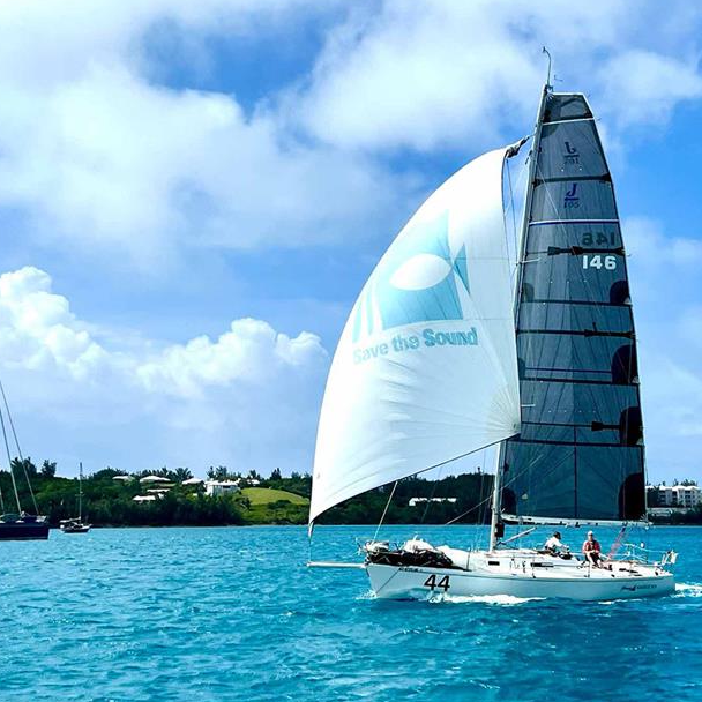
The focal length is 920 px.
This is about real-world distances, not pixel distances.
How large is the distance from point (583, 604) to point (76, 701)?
1724cm

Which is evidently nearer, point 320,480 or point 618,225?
point 320,480

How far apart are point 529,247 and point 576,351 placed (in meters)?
4.19

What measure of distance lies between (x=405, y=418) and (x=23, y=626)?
41.5ft

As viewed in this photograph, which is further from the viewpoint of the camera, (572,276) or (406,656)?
(572,276)

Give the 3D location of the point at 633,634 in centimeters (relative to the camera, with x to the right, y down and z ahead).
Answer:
(703, 706, 2279)

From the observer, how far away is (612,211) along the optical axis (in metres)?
33.7

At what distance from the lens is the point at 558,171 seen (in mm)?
33772

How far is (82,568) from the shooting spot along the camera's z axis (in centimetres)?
5262

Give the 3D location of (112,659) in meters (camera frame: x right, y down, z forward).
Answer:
(-5.29, 6.85, 20.06)

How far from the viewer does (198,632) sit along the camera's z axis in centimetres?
2422

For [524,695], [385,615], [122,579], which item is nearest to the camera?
[524,695]

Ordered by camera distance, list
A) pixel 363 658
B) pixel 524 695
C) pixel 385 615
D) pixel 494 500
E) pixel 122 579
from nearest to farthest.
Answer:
1. pixel 524 695
2. pixel 363 658
3. pixel 385 615
4. pixel 494 500
5. pixel 122 579

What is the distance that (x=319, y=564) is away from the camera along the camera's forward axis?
28010 mm

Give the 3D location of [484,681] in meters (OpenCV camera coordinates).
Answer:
(2.52, 6.24, 17.19)

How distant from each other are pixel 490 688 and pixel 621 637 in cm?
696

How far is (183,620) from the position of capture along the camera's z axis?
26.8 meters

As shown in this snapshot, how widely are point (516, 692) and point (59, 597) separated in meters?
23.7

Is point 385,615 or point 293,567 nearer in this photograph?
point 385,615

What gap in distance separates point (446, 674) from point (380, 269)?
49.0 ft

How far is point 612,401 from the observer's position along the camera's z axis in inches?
1303

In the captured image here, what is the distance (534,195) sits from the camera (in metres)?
33.8

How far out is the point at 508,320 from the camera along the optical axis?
93.0 feet
